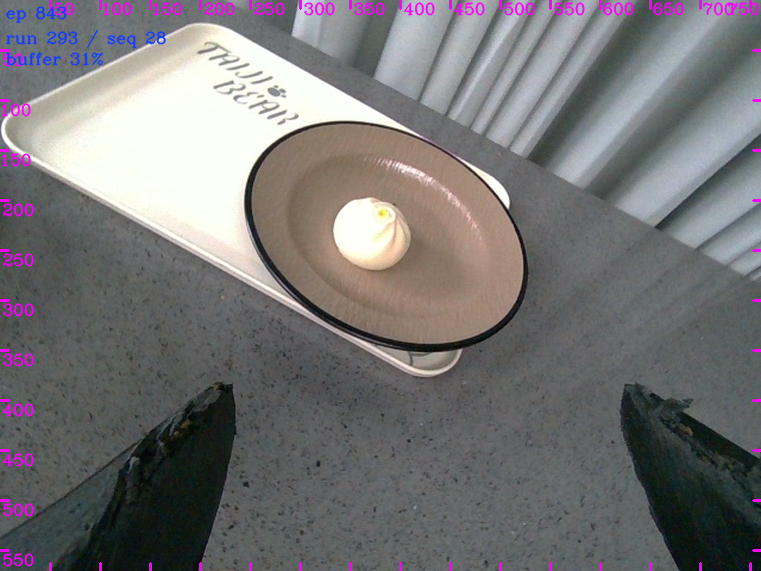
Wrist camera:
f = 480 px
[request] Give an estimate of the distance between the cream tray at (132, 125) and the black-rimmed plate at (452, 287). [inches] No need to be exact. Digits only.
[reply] 12
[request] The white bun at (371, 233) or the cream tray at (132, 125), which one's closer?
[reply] white bun
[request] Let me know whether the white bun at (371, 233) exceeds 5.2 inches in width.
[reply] no
